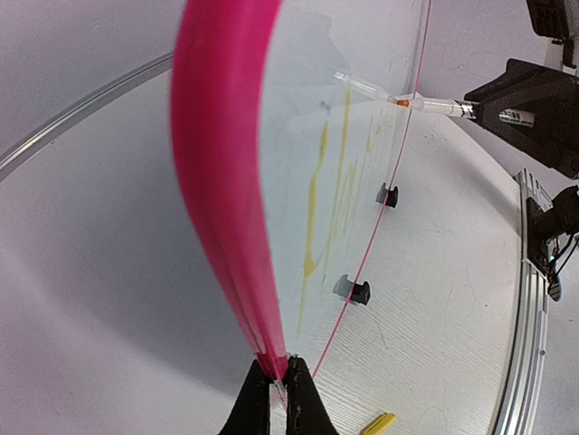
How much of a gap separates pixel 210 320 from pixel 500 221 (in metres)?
0.561

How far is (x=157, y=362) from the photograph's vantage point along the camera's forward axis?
0.239 m

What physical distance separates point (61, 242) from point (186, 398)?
19.7 centimetres

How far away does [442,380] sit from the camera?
1.005 feet

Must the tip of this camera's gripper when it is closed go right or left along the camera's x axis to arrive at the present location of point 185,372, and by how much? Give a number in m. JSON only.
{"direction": "left", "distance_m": 0.087}

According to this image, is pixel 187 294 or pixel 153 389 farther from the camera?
pixel 187 294

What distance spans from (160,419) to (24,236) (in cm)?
22.9

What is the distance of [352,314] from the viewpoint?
12.58 inches

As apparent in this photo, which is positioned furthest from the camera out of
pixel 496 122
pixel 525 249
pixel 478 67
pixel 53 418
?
pixel 478 67

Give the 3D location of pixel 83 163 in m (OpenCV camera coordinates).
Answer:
(-0.234, -0.057, 0.310)

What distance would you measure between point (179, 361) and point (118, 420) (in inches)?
3.25

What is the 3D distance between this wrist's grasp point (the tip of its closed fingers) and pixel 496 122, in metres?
0.182

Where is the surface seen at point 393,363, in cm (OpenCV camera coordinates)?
(12.5, 17.0, 30.2)

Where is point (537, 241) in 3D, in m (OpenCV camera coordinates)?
(0.545, 0.063, 0.496)

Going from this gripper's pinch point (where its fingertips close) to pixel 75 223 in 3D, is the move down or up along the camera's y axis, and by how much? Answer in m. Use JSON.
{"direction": "up", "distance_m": 0.040}

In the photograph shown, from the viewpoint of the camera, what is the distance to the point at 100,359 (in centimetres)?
22.2

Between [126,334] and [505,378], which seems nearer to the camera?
[126,334]

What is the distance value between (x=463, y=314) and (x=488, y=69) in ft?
1.773

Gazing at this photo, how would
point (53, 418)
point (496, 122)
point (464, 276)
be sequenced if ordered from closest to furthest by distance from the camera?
point (496, 122)
point (53, 418)
point (464, 276)

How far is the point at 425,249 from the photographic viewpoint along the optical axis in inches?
15.78

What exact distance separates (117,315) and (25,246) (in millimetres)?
128

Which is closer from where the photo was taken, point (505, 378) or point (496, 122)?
point (496, 122)

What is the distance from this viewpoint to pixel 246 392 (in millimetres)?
70

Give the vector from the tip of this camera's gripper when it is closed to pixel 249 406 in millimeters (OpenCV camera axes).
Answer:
(-8, -5, -29)

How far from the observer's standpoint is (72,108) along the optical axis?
34.5 cm

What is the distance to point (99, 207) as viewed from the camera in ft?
0.958

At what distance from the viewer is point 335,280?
1.067ft
